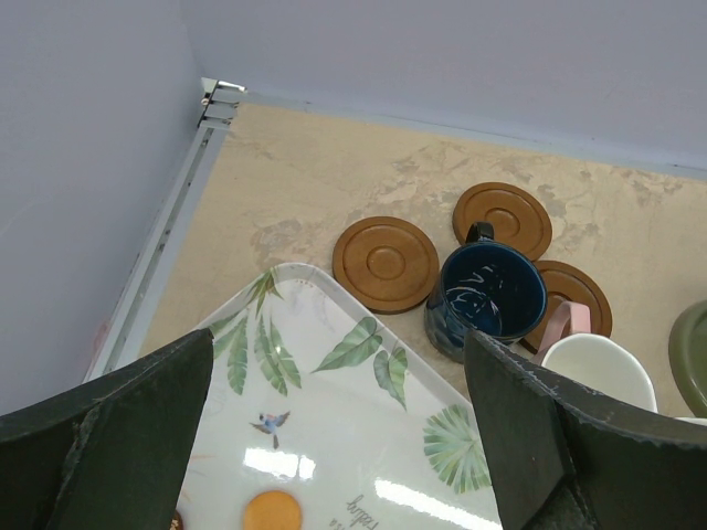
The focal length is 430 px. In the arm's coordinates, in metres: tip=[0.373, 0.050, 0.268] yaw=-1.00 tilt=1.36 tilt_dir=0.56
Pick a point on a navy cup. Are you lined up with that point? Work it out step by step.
Navy cup: at (489, 289)
Going straight down, the gripper lands at: (329, 441)
Gap right in the picture ≈ 0.146 m
Gap up in the picture ≈ 0.130 m
Picture right, in the arm's axes = (cos(yaw), sin(yaw)) = (cos(-1.00), sin(-1.00)) = (0.540, -0.841)
Picture up, in the arm's axes = (-sin(yaw), cos(yaw)) = (0.841, 0.540)
Move = gap right × picture right + gap up × picture up = 0.146 × (0.540, -0.841) + 0.130 × (0.841, 0.540) = (0.188, -0.053) m
Goal = tip + move = (0.373, 0.050) + (0.188, -0.053) = (0.561, -0.003) m
Distance to move = √(0.188² + (-0.053)²) = 0.195 m
Lined up (within 0.02 m)? 0.195 ≥ 0.02, so no
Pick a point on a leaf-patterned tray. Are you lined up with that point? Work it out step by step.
Leaf-patterned tray: at (325, 413)
Going straight down, the gripper lands at: (329, 441)
Gap right in the picture ≈ -0.003 m
Gap up in the picture ≈ 0.022 m
Picture right, in the arm's axes = (cos(yaw), sin(yaw)) = (cos(-1.00), sin(-1.00)) = (0.540, -0.841)
Picture up, in the arm's axes = (-sin(yaw), cos(yaw)) = (0.841, 0.540)
Move = gap right × picture right + gap up × picture up = -0.003 × (0.540, -0.841) + 0.022 × (0.841, 0.540) = (0.017, 0.014) m
Goal = tip + move = (0.373, 0.050) + (0.017, 0.014) = (0.390, 0.064) m
Distance to move = √(0.017² + 0.014²) = 0.022 m
Lined up (within 0.02 m)? 0.022 ≥ 0.02, so no
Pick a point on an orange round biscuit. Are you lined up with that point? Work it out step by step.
Orange round biscuit: at (273, 510)
Going straight down, the gripper lands at: (329, 441)
Gap right in the picture ≈ -0.042 m
Gap up in the picture ≈ -0.052 m
Picture right, in the arm's axes = (cos(yaw), sin(yaw)) = (cos(-1.00), sin(-1.00)) = (0.540, -0.841)
Picture up, in the arm's axes = (-sin(yaw), cos(yaw)) = (0.841, 0.540)
Move = gap right × picture right + gap up × picture up = -0.042 × (0.540, -0.841) + (-0.052) × (0.841, 0.540) = (-0.066, 0.007) m
Goal = tip + move = (0.373, 0.050) + (-0.066, 0.007) = (0.307, 0.057) m
Distance to move = √((-0.066)² + 0.007²) = 0.066 m
Lined up (within 0.02 m)? 0.066 ≥ 0.02, so no
